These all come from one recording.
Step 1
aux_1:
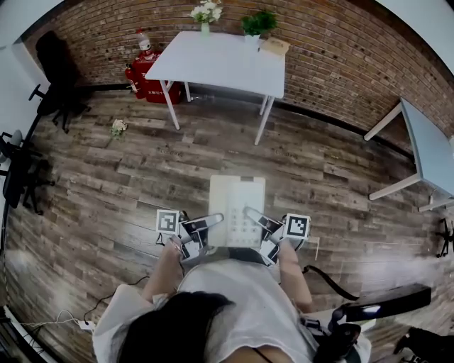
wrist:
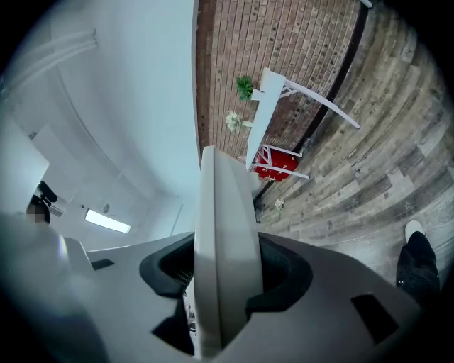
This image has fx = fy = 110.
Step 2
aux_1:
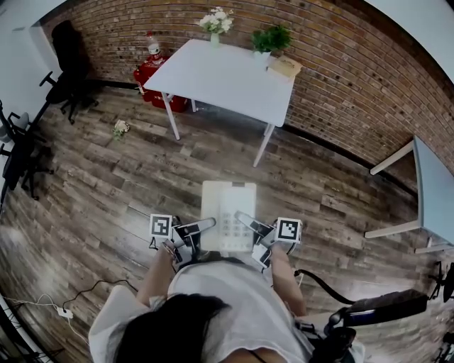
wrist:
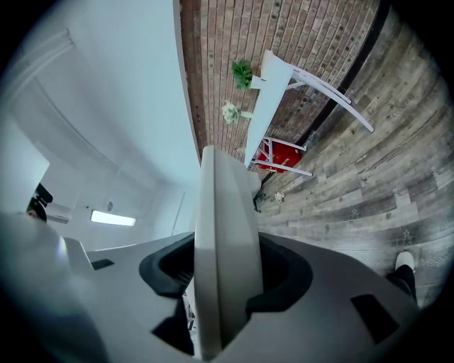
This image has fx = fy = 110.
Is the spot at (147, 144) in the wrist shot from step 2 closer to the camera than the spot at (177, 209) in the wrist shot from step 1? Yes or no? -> yes
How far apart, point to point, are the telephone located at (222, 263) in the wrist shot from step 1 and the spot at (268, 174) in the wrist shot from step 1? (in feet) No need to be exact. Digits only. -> 6
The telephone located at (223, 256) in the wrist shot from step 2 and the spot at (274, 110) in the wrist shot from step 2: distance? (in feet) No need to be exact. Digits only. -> 2
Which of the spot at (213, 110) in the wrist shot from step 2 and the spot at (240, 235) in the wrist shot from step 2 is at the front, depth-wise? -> spot at (240, 235) in the wrist shot from step 2
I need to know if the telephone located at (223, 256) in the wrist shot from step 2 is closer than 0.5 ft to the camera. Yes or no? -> yes
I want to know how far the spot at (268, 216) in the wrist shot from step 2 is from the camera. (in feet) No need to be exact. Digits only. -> 6
